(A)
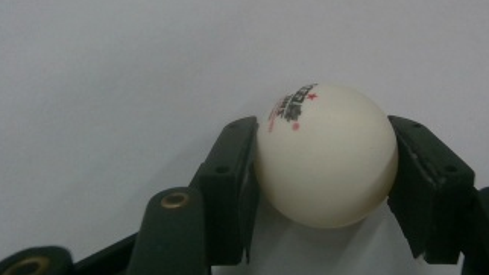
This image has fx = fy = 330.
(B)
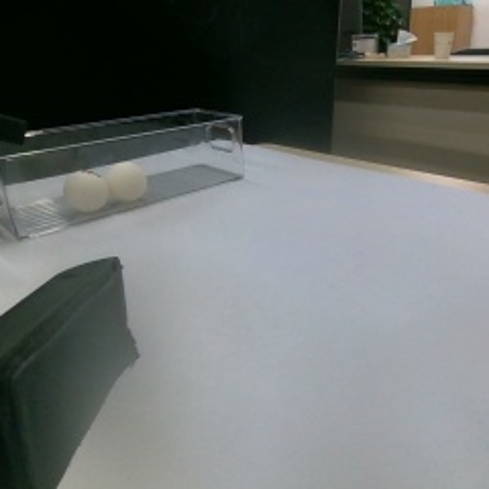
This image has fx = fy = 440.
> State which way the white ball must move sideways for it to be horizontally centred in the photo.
right
